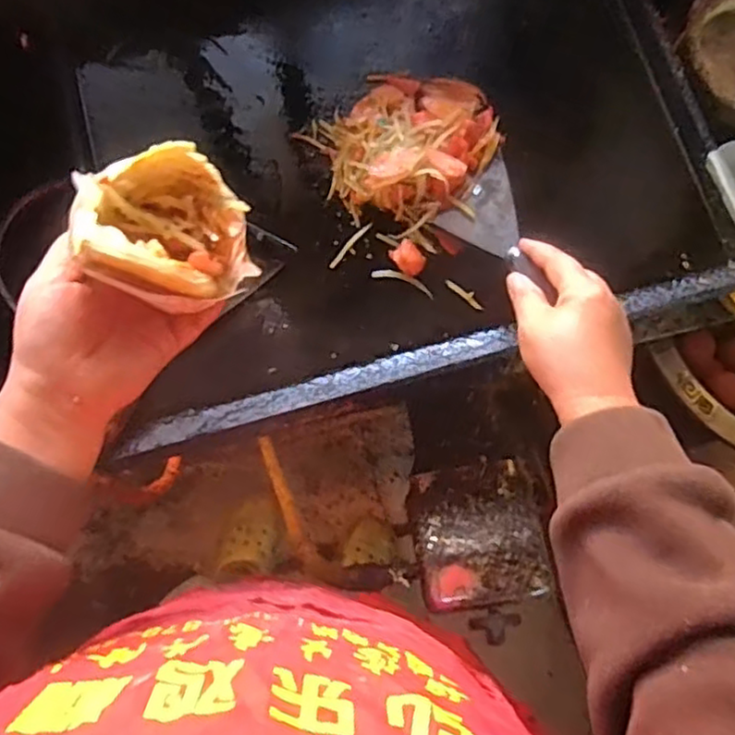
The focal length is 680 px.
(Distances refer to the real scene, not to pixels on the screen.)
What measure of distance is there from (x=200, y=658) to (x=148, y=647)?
0.045 meters

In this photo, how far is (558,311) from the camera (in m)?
0.456

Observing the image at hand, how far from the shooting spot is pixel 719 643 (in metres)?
0.349

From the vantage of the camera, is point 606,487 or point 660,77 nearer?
point 606,487

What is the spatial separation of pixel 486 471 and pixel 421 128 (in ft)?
0.952

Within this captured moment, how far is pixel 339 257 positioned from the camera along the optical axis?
0.545 meters

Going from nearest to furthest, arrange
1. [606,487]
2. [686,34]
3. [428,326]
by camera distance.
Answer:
1. [606,487]
2. [428,326]
3. [686,34]

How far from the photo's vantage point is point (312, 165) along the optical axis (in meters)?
0.553

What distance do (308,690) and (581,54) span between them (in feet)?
1.741

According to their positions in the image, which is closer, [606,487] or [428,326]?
[606,487]

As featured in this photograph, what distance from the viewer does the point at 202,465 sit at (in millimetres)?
1330

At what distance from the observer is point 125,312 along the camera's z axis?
15.50 inches

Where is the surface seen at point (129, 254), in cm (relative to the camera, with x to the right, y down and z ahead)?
(-12.0, -5.9, 33.2)

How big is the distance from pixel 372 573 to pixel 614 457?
26.7cm

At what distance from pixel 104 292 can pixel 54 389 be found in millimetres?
62

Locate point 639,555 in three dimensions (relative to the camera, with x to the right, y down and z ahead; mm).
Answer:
(143, 95, 380)

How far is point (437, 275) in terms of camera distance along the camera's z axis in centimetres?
54.6

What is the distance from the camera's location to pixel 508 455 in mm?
605

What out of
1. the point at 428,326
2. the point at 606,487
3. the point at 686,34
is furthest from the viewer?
the point at 686,34

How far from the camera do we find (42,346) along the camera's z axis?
0.365m

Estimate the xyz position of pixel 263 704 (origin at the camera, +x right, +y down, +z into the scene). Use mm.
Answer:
(-43, 133, 291)

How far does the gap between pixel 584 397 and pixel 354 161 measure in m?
0.264
